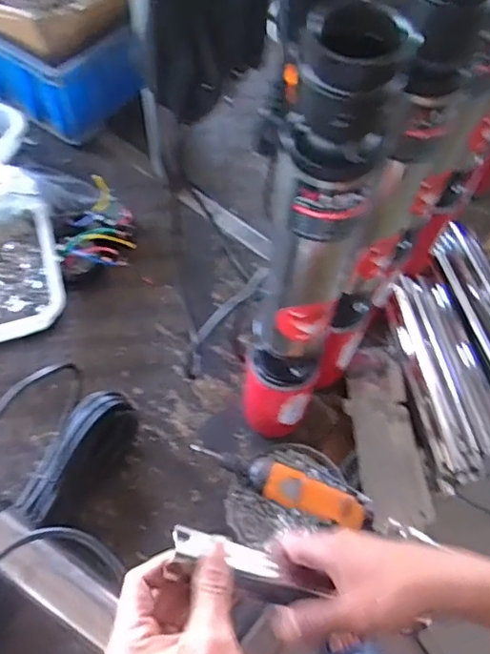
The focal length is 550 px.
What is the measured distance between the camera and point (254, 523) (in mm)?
651

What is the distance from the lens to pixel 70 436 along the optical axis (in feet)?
2.194

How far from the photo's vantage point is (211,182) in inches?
34.36

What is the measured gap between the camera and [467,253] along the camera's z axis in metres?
0.873

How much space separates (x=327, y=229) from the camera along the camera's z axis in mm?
359

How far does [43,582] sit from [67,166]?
0.651 meters

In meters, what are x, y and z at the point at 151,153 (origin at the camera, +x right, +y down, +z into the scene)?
(-0.151, -0.277, 0.881)

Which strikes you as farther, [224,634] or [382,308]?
[382,308]

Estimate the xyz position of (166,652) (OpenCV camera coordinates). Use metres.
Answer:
(-0.047, 0.194, 0.332)

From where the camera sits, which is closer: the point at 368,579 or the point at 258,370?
the point at 368,579

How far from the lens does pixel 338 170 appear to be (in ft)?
1.050

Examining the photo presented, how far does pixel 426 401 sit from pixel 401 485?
0.399 ft

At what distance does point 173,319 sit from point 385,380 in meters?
0.315

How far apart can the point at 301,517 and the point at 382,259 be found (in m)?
0.321

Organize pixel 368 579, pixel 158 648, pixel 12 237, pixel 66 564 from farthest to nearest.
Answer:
pixel 12 237, pixel 66 564, pixel 368 579, pixel 158 648

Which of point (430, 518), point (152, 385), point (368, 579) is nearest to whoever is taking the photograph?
point (368, 579)

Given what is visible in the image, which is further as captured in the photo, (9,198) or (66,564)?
(9,198)

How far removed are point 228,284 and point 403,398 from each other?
303 mm

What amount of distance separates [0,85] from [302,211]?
2.882ft

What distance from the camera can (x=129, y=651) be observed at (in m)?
0.330

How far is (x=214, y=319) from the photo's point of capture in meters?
0.549

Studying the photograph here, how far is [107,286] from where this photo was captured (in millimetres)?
833

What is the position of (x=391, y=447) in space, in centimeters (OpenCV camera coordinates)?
(18.3, 15.1, 70.0)
